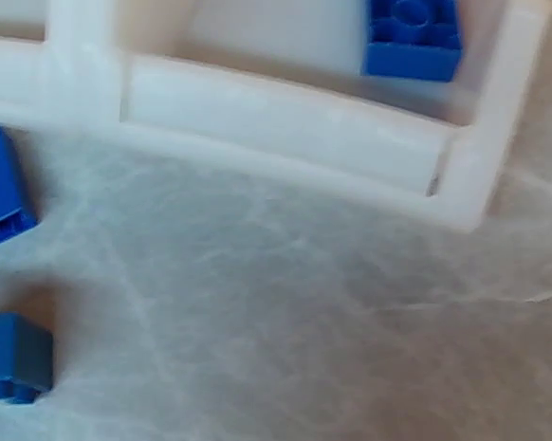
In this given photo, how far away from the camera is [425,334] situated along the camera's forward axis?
191 mm

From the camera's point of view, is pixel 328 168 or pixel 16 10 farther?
pixel 16 10

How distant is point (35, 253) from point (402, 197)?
12.0 centimetres

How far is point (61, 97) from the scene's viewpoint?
18.0 cm

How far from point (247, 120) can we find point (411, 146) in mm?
45

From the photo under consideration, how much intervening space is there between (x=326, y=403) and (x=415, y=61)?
0.112 meters

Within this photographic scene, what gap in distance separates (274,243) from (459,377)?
0.072 m

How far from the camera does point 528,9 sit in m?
0.141

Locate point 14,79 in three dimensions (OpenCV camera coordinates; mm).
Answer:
(-79, -45, 182)

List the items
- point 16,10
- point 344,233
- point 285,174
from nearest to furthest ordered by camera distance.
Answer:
1. point 285,174
2. point 344,233
3. point 16,10

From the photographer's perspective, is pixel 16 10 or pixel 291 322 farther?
pixel 16 10

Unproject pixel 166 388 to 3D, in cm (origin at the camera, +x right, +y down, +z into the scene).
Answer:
(-3.3, 5.1, 18.7)

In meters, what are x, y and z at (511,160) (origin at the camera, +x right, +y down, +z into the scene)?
(0.082, -0.022, 0.211)

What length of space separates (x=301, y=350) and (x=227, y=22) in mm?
122

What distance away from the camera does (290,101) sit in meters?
0.168

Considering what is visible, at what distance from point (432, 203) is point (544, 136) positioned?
2.91 inches

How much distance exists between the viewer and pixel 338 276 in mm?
198

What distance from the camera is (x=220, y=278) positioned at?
0.651 feet

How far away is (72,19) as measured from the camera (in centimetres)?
16.6

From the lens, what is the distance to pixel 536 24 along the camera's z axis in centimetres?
14.1

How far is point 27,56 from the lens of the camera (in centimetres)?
17.8

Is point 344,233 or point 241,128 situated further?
point 344,233

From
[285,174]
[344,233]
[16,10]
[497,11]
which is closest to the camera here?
[497,11]
